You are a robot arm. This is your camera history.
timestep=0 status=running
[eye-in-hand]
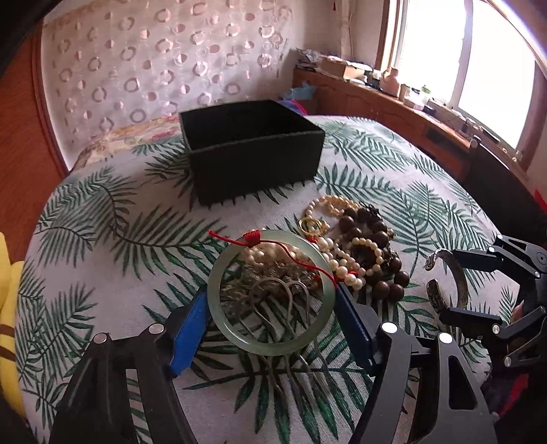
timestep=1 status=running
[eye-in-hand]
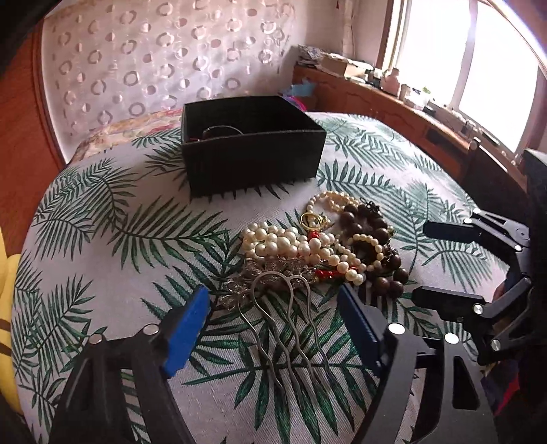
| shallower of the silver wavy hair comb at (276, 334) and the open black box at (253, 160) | the silver wavy hair comb |
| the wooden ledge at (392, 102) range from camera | 1016mm |
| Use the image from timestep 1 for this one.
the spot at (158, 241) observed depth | 150mm |
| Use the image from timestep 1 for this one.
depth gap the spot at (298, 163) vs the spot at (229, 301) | 63mm |
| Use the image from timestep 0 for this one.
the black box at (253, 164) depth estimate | 172mm |
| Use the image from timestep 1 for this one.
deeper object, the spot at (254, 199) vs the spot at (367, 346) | the spot at (254, 199) |
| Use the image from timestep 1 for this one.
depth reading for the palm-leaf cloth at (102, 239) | 144mm |
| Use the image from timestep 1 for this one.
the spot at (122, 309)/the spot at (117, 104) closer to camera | the spot at (122, 309) |
